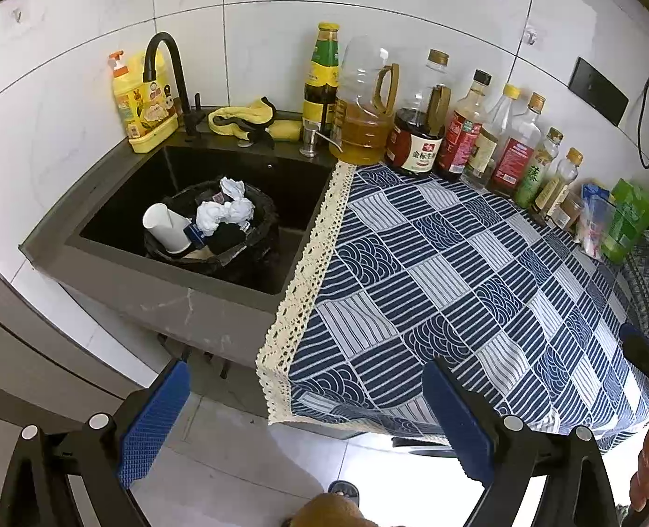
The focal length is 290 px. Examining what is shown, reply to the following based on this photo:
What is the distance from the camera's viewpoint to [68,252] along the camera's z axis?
1.156ft

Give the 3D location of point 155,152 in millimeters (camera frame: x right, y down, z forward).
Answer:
(-376, -260, 539)

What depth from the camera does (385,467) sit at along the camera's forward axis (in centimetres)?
91.5

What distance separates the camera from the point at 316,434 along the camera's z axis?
38.45 inches

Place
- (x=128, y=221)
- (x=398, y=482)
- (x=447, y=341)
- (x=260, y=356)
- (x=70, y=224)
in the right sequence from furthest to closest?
(x=398, y=482) > (x=128, y=221) > (x=70, y=224) > (x=447, y=341) > (x=260, y=356)

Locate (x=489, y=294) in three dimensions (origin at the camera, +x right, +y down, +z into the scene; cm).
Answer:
(25.0, 4.3, 38.3)

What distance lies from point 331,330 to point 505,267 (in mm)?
325

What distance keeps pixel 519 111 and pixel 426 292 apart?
43.9 cm

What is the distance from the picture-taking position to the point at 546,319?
0.364 meters

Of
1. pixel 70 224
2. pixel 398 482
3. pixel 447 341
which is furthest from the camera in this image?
pixel 398 482

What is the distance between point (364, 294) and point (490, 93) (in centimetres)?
47.3

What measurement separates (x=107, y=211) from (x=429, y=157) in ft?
2.062

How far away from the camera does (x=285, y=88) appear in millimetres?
553

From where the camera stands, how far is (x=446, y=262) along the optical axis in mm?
409

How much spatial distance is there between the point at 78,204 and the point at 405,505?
141.6cm

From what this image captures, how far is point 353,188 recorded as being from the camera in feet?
1.600

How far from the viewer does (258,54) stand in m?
0.492

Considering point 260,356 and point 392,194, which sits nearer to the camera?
point 260,356

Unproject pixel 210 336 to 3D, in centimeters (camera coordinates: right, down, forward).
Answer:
(-13.1, 8.3, 30.7)

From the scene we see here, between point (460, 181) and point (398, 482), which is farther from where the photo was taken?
point (398, 482)

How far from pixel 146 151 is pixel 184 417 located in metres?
0.982

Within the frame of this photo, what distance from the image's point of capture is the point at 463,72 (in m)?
0.422

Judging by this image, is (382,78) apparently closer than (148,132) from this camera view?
Yes
